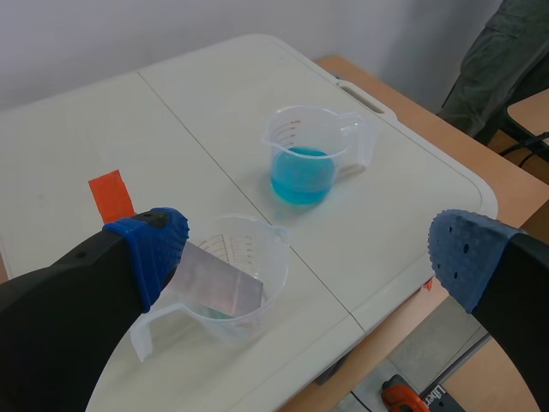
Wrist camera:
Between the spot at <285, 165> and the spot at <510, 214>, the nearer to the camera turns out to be the spot at <285, 165>.
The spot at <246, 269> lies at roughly 35.1 cm from the camera.
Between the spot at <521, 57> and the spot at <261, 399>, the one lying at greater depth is the spot at <521, 57>.
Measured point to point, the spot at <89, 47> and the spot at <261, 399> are 67.8 cm apart.
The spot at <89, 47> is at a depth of 63.2 cm.
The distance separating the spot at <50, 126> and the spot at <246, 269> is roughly 35.9 cm.
